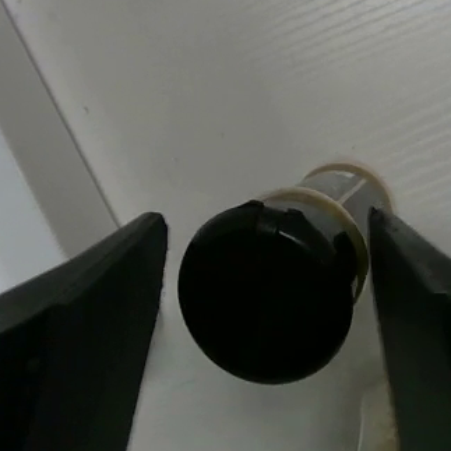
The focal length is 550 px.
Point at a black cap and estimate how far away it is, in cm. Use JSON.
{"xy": [263, 279], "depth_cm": 12.0}
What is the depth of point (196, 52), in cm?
22.9
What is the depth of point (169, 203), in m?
0.235
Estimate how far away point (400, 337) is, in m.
0.106
